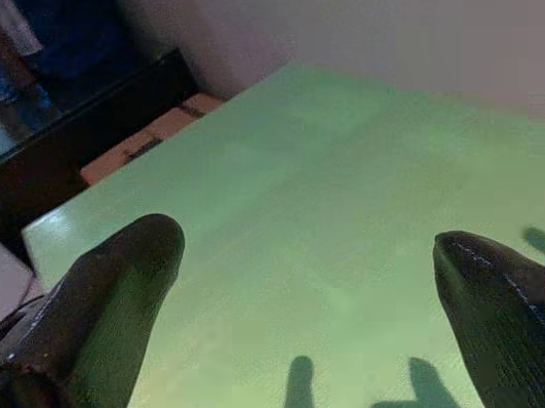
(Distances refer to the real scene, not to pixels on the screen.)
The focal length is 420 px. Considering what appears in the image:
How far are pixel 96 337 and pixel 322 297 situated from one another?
24.7 centimetres

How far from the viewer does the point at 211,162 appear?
47.8 centimetres

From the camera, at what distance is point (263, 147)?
0.469m

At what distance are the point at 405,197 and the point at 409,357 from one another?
0.465 ft

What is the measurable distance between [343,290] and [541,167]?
0.186m

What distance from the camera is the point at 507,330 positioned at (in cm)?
7.2

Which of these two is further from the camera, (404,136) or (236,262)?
(404,136)

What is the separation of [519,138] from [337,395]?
266 millimetres

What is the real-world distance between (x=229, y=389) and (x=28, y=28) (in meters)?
0.907

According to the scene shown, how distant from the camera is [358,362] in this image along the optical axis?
25.4cm

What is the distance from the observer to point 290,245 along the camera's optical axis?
1.131ft

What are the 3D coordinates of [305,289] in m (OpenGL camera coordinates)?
(0.024, -0.064, -0.307)

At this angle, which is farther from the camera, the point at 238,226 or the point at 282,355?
the point at 238,226

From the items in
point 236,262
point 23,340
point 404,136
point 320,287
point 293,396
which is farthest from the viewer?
point 404,136

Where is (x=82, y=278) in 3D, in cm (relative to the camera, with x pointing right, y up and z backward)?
(-3.2, -1.3, -7.0)

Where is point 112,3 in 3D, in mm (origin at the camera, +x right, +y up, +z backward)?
(-365, 457, -938)

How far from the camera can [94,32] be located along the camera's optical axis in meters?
0.911

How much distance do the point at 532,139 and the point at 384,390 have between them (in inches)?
9.81

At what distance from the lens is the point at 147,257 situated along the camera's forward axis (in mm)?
83

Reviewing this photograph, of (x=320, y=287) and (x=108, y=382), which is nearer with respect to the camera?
(x=108, y=382)

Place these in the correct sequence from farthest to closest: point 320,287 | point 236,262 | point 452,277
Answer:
1. point 236,262
2. point 320,287
3. point 452,277

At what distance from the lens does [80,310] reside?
0.209ft

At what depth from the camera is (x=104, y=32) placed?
3.024 ft
